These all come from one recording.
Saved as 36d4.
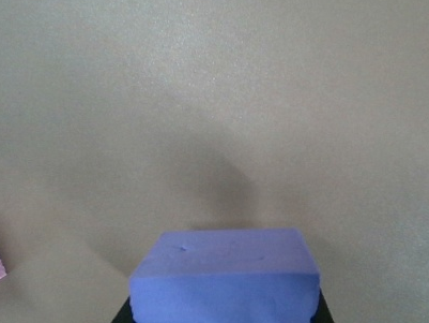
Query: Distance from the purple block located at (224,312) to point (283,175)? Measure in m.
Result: 0.100 metres
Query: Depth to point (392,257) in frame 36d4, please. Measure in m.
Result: 0.214 metres
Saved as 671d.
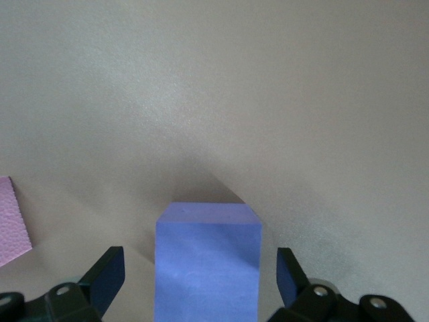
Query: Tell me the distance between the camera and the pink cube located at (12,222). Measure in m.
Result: 0.190 metres
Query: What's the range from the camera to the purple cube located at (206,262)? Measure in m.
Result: 0.148 metres
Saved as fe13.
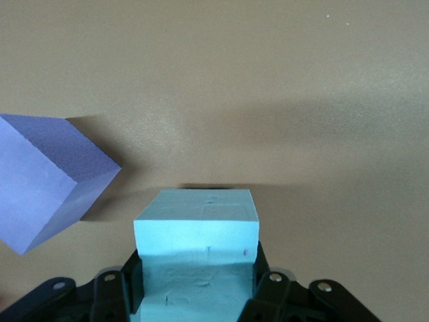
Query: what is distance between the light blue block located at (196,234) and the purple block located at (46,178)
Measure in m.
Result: 0.094 metres
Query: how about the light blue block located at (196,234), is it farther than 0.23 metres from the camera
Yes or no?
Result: no
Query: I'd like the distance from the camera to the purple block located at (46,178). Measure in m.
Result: 0.148 metres
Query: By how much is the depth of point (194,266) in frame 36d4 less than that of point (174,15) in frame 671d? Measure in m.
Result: 0.056 metres
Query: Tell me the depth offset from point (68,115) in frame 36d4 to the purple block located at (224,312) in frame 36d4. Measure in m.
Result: -0.096 metres
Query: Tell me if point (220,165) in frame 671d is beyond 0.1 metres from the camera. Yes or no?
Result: yes
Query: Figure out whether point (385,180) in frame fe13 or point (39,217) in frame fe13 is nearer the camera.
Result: point (39,217) in frame fe13
